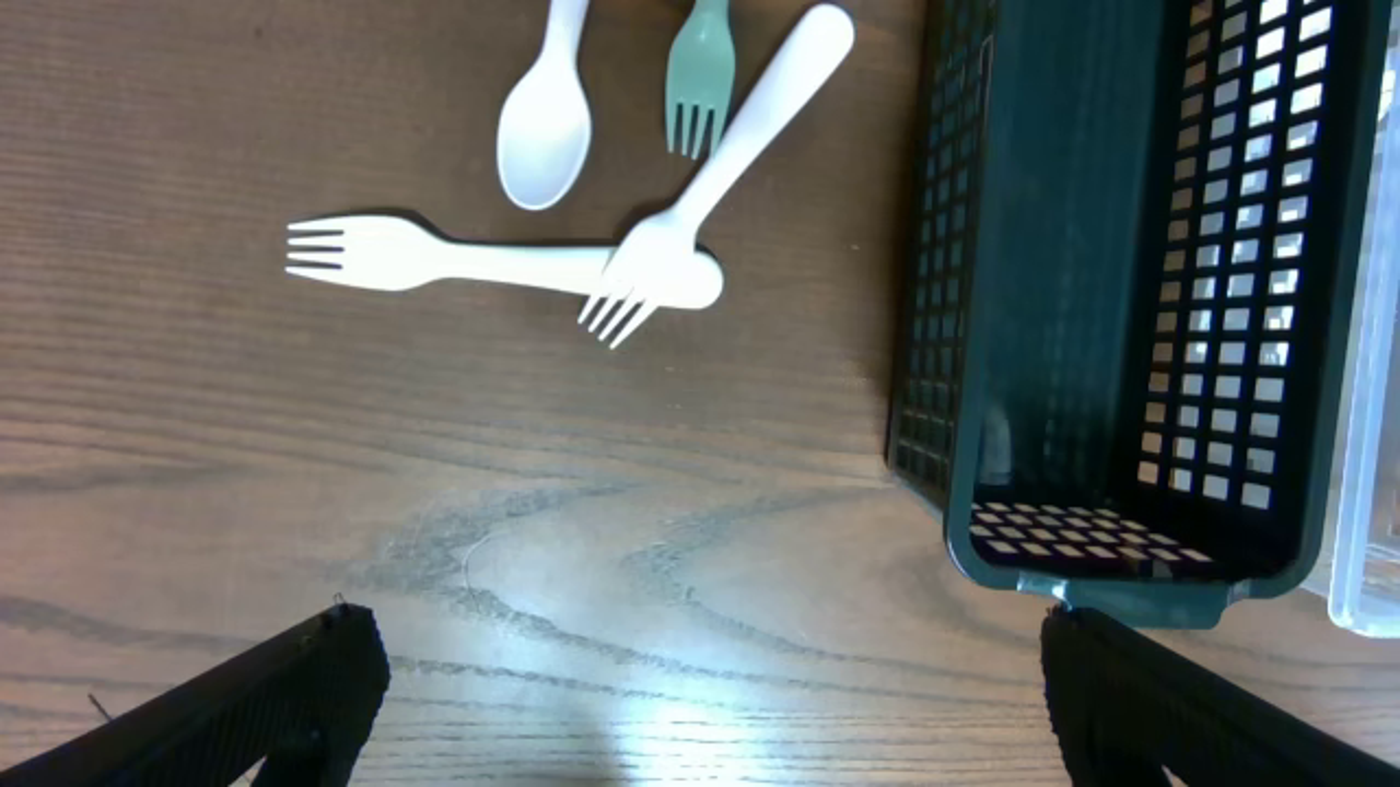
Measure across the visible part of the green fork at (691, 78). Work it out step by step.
Physical span: about 2.5 cm
Endpoints: (668, 78), (733, 78)
Span in pixels = 733 - 668 = 65 px
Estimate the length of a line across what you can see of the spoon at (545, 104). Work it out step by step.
Physical span: about 3.0 cm
Endpoints: (504, 104), (587, 104)
Span in pixels = 587 - 504 = 83 px
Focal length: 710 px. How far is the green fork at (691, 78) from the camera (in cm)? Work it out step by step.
Depth = focal length * physical span / span in pixels = 710 * 2.5 / 65 = 27.3 cm
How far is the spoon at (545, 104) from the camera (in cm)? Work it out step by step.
Depth = focal length * physical span / span in pixels = 710 * 3.0 / 83 = 25.7 cm
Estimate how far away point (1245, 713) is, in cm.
6.3
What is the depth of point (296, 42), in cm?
25.4
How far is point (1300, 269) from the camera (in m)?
0.232
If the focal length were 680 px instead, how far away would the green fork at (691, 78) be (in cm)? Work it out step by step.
Depth = focal length * physical span / span in pixels = 680 * 2.5 / 65 = 26.2 cm
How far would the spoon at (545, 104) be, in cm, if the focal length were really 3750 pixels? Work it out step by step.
Depth = focal length * physical span / span in pixels = 3750 * 3.0 / 83 = 135.5 cm
